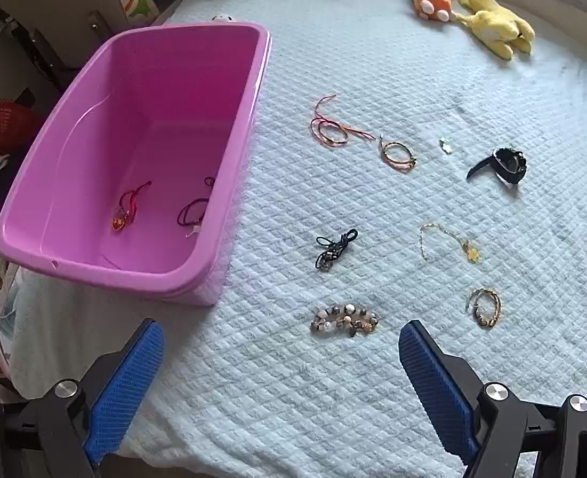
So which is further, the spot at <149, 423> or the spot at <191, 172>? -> the spot at <191, 172>
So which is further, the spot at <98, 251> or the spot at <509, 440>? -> the spot at <98, 251>
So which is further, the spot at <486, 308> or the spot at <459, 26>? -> the spot at <459, 26>
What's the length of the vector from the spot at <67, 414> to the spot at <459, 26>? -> about 107.6 centimeters
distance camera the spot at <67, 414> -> about 6.1 centimeters
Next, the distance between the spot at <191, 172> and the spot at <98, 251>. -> about 18.7 centimeters
